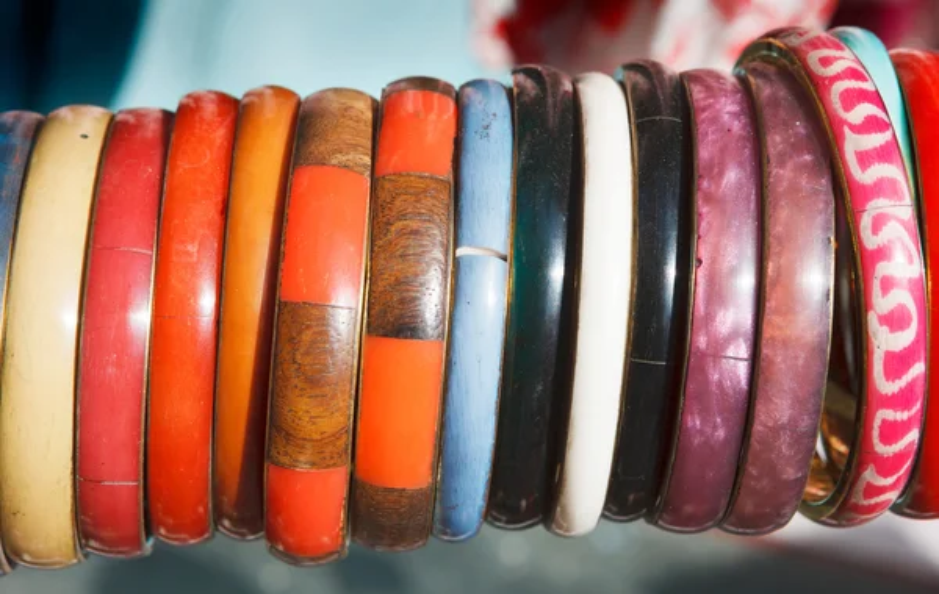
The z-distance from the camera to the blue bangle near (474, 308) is 15.7 cm.
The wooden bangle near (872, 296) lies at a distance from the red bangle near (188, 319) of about 10.2 cm.
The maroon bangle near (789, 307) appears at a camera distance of 15.8 cm.
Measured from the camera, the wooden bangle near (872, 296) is 15.5 cm away.
